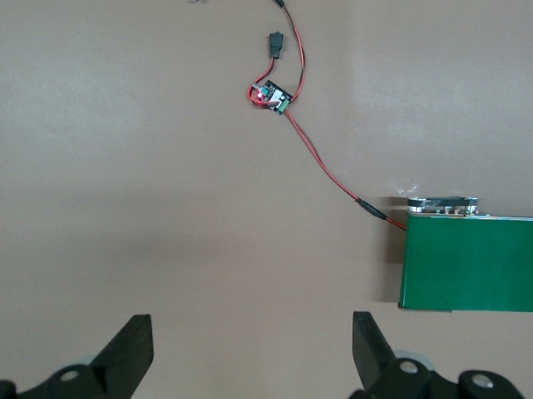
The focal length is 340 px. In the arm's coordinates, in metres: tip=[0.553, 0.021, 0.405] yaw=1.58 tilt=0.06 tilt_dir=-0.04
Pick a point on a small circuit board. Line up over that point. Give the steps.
Small circuit board: at (271, 94)
Spot straight below the gripper: (270, 192)
Error right in the image ≈ 0.004 m
Error up in the image ≈ 0.159 m
Image right, in the arm's axes = (cos(yaw), sin(yaw)) = (cos(1.58), sin(1.58)) = (-0.009, 1.000)
Image up, in the arm's axes = (-sin(yaw), cos(yaw)) = (-1.000, -0.009)
Move = error right × image right + error up × image up = 0.004 × (-0.009, 1.000) + 0.159 × (-1.000, -0.009) = (-0.159, 0.003) m
New position = tip + move = (0.553, 0.021) + (-0.159, 0.003) = (0.394, 0.024) m
Length of the move = √((-0.159)² + 0.003²) = 0.159 m
Lined up to begin with (within 0.02 m)? 0.159 ≥ 0.02, so no
